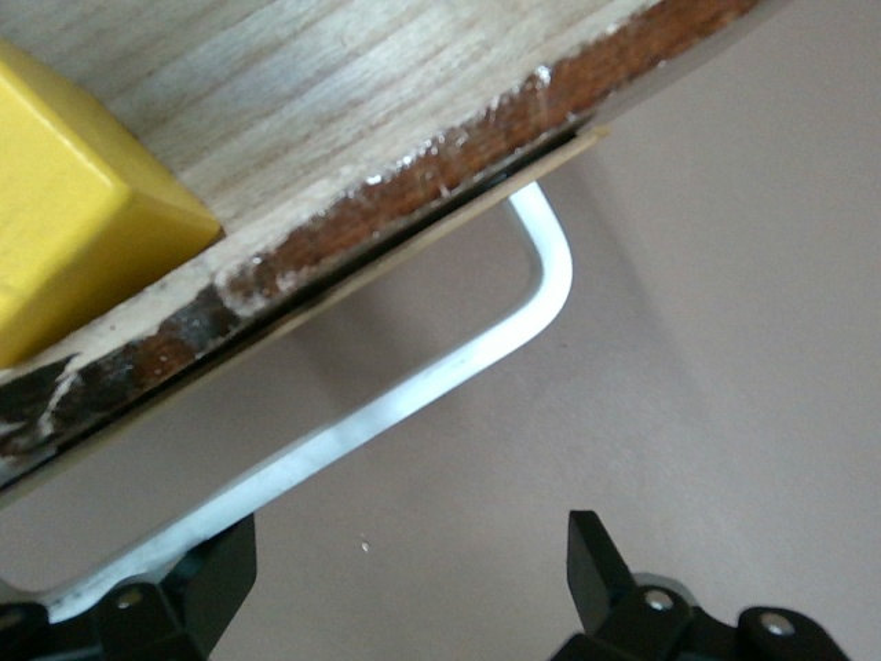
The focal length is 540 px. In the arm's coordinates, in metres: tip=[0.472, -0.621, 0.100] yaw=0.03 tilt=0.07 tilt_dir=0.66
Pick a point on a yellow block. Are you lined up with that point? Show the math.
Yellow block: pixel (99, 221)
Spot straight below the gripper: (413, 446)
Error right in the image ≈ -0.057 m
Error up in the image ≈ 0.089 m
Image right, in the arm's axes = (cos(yaw), sin(yaw)) = (cos(0.03), sin(0.03)) = (1.000, 0.030)
Image up, in the arm's axes = (-sin(yaw), cos(yaw)) = (-0.030, 1.000)
Move = error right × image right + error up × image up = -0.057 × (1.000, 0.030) + 0.089 × (-0.030, 1.000) = (-0.060, 0.087) m
New position = tip + move = (0.472, -0.621) + (-0.060, 0.087) = (0.412, -0.534) m
Length of the move = √((-0.060)² + 0.087²) = 0.106 m
Lined up (within 0.02 m)? 0.106 ≥ 0.02, so no
